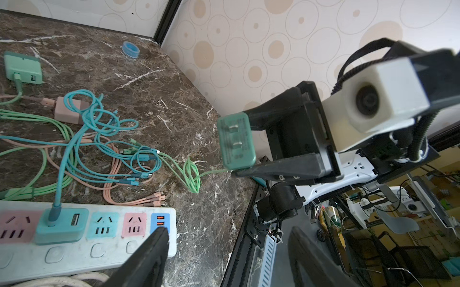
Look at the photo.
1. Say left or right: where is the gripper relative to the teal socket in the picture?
Right.
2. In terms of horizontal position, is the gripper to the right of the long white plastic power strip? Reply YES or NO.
YES.
